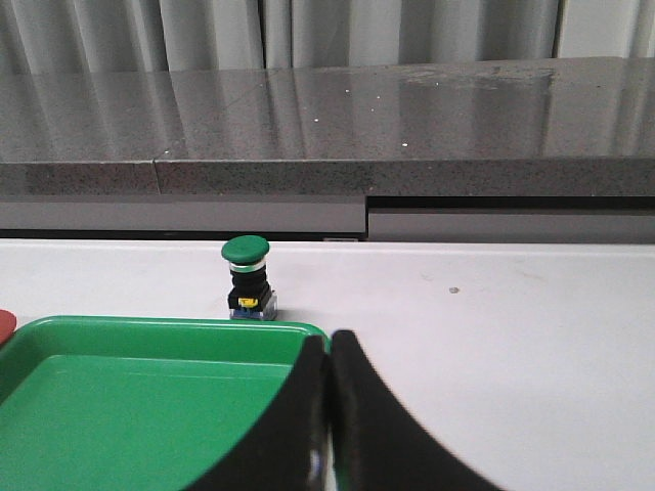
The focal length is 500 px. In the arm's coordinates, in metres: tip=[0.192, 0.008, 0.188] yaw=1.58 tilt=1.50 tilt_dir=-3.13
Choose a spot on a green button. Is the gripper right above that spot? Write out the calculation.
Green button: pixel (249, 278)
Going straight down, the gripper lands: below the image
Offset right in the image ≈ -0.070 m
Offset up in the image ≈ 0.255 m
Image right, in the arm's axes = (cos(yaw), sin(yaw)) = (cos(1.58), sin(1.58)) = (-0.009, 1.000)
Image up, in the arm's axes = (-sin(yaw), cos(yaw)) = (-1.000, -0.009)
Move = offset right · image right + offset up · image up = -0.070 · (-0.009, 1.000) + 0.255 · (-1.000, -0.009) = (-0.254, -0.072) m
Target = tip + move = (0.192, 0.008) + (-0.254, -0.072) = (-0.062, -0.064) m
Distance to move = √((-0.254)² + (-0.072)²) = 0.264 m
Lined up (within 0.02 m)? 0.264 ≥ 0.02, so no
